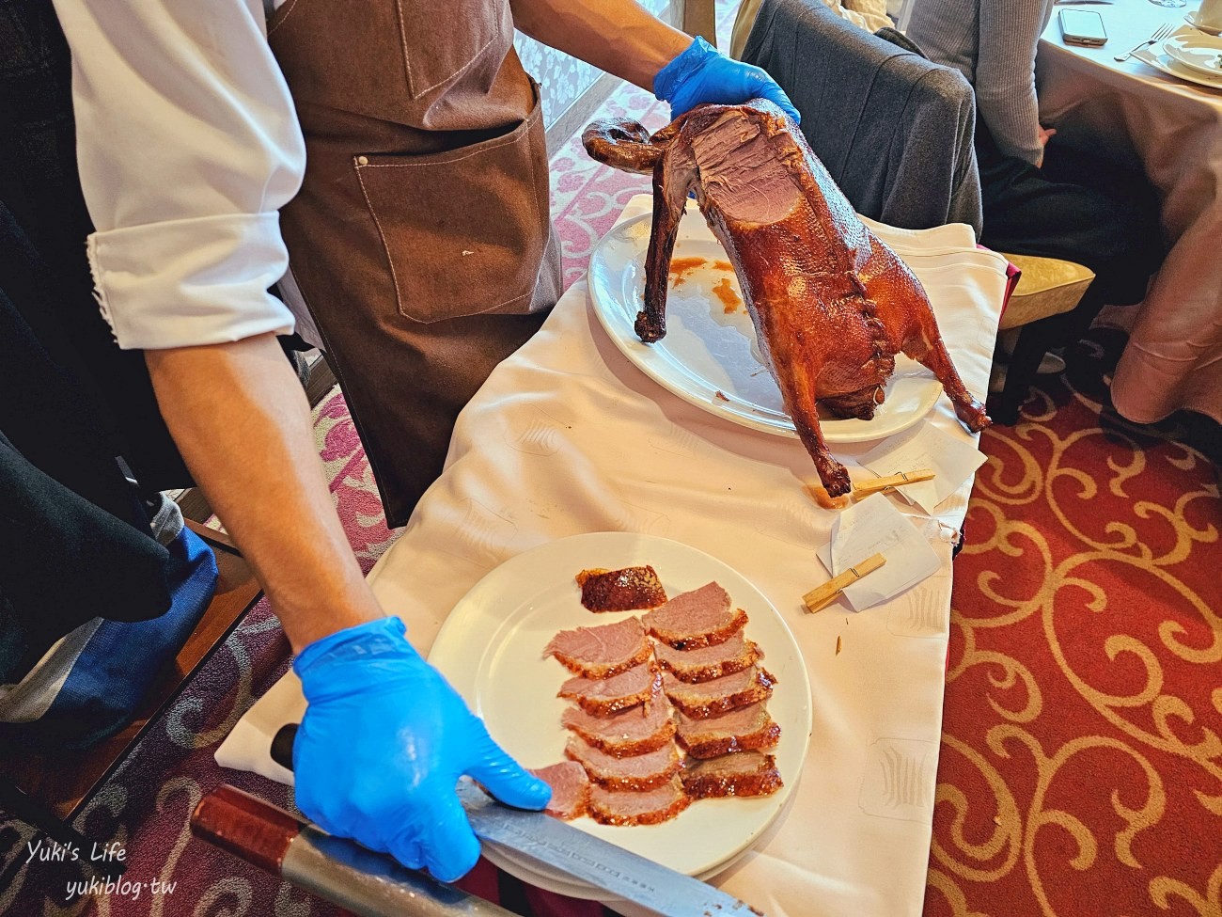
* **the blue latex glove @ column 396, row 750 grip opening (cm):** 11.2
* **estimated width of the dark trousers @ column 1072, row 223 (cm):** 36.6
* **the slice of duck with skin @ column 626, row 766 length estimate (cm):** 7.5
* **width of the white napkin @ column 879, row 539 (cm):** 8.5
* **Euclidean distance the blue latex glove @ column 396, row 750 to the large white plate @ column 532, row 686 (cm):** 12.2
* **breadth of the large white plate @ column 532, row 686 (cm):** 26.1
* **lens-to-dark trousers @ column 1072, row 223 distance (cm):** 144.0
